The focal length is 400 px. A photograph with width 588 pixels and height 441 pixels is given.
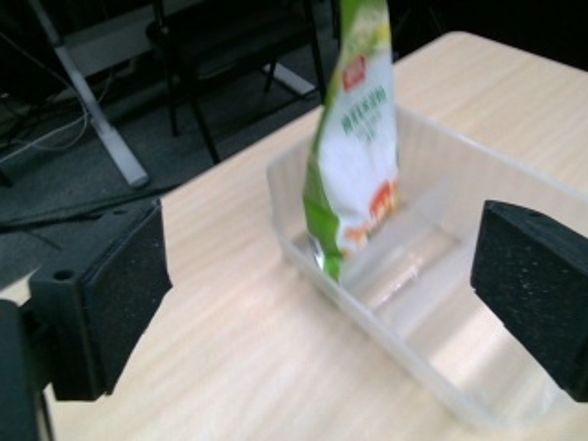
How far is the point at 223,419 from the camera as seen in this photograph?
279mm

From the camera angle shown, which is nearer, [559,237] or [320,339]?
[559,237]

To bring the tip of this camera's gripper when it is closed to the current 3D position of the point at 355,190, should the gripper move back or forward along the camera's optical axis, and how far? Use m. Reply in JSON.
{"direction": "forward", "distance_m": 0.159}

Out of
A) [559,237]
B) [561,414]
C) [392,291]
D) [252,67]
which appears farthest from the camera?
[252,67]

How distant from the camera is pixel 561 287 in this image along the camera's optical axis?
0.249 ft

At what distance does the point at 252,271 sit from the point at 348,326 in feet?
0.324

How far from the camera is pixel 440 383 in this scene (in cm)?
24.1

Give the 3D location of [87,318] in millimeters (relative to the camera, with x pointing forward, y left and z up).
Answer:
(68, 36, -17)

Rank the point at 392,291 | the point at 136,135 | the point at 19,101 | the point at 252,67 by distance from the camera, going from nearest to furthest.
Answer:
the point at 392,291 → the point at 252,67 → the point at 136,135 → the point at 19,101

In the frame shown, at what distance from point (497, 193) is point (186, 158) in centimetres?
129.6

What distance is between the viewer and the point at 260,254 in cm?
36.8

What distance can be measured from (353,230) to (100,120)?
4.901 feet

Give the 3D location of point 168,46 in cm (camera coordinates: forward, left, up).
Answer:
(103.7, 32.9, 45.4)

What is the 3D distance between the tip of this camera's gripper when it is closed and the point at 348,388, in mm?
210

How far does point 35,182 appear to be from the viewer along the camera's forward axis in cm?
146.6

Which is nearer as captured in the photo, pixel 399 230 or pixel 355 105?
pixel 355 105

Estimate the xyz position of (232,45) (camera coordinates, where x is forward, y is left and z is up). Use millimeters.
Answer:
(1074, 166, 474)

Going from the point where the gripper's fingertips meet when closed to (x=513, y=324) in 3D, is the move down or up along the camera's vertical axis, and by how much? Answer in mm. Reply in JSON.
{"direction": "down", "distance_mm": 22}

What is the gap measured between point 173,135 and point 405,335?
1.425m

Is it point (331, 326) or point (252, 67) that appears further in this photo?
point (252, 67)

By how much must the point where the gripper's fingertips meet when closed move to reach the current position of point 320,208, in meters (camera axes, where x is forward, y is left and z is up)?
(0.156, -0.008, 0.010)

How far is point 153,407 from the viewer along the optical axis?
0.953 feet

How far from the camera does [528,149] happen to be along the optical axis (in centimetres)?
41.3

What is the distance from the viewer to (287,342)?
0.311 meters

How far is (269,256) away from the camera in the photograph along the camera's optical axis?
0.366 metres

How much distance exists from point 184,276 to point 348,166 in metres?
0.190

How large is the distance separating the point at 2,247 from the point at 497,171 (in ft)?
4.844
